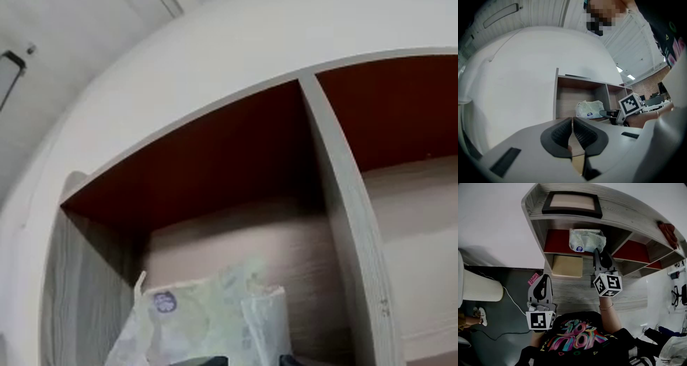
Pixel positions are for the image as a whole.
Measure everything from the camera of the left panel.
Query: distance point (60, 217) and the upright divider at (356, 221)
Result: 31.6 centimeters
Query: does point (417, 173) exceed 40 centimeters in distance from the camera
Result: no
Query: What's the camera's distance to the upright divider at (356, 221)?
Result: 8.0 centimeters
